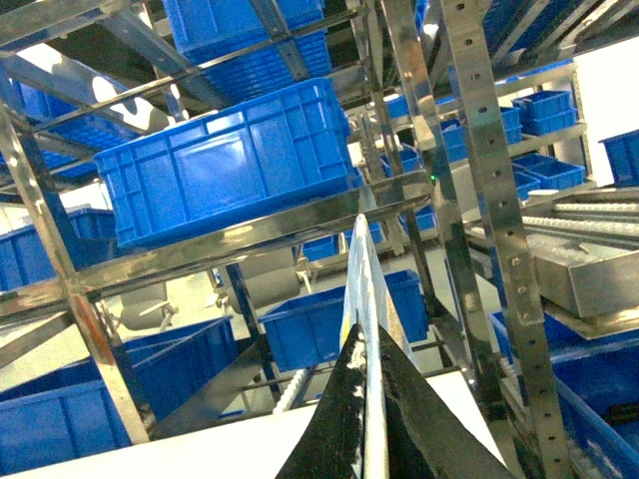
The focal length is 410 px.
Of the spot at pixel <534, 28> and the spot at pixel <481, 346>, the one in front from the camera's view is the spot at pixel <481, 346>.
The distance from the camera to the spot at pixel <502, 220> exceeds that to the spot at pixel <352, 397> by 571 millimetres.
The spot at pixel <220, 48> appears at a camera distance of 825 millimetres.
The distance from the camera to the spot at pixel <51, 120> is 904 millimetres.
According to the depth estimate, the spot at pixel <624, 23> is 1152 millimetres from the camera.
